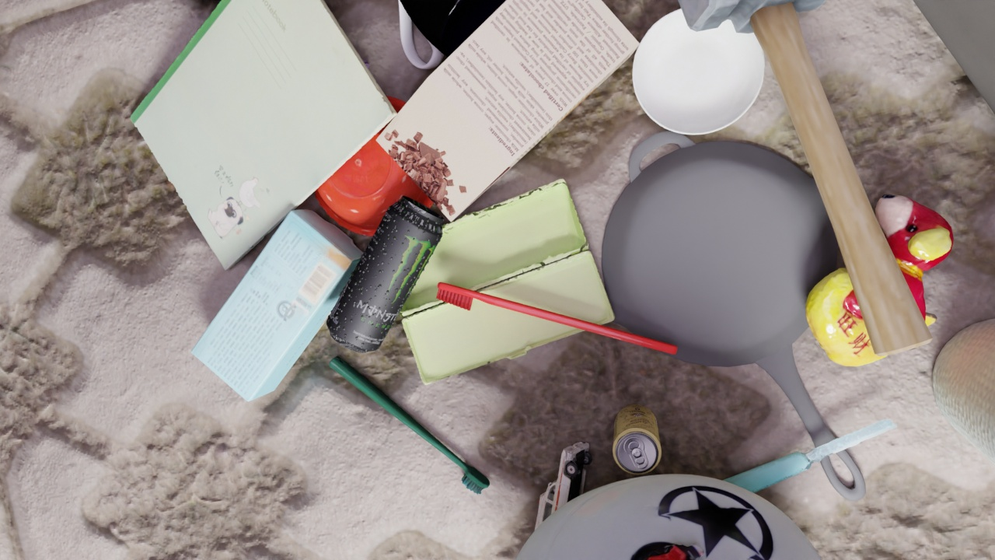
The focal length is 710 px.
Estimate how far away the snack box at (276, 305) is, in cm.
66.6
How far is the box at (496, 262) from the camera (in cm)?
64.0
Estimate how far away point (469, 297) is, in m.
0.61
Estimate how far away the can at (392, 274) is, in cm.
62.1
